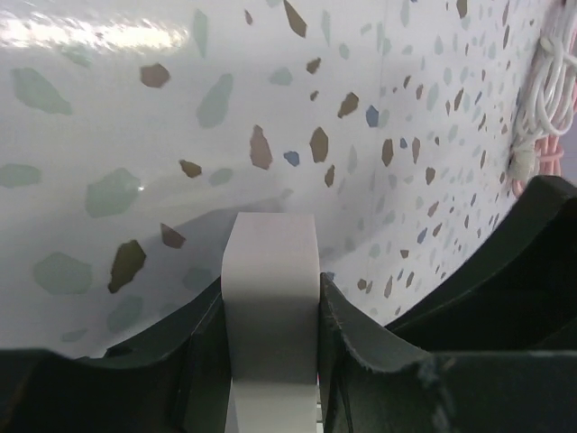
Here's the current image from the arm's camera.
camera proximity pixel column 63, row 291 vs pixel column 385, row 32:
pixel column 63, row 291
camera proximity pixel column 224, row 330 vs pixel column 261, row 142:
pixel column 224, row 330
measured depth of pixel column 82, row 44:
10 cm
